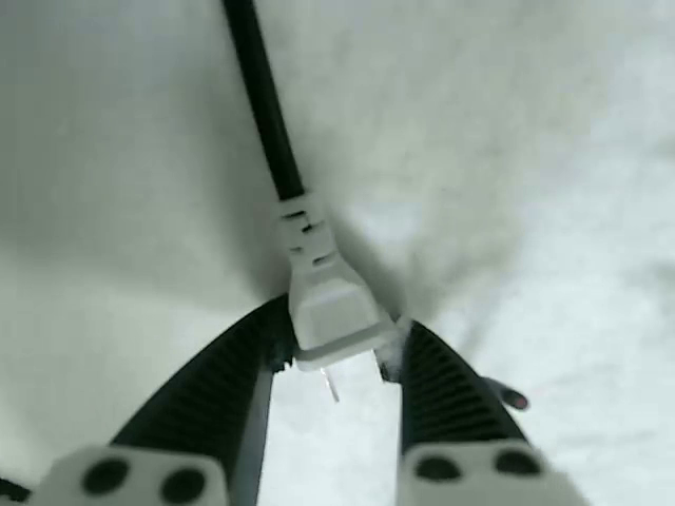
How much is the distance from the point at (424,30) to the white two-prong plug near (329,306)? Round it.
Around 6 cm, point to point.
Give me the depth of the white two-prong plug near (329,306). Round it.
11 cm.
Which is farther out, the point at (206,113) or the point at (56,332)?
The point at (56,332) is deeper.
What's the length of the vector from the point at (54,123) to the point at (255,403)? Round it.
It comes to 7 cm.
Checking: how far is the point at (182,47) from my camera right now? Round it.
Looks like 9 cm.
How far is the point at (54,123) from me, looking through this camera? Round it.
Close to 10 cm.
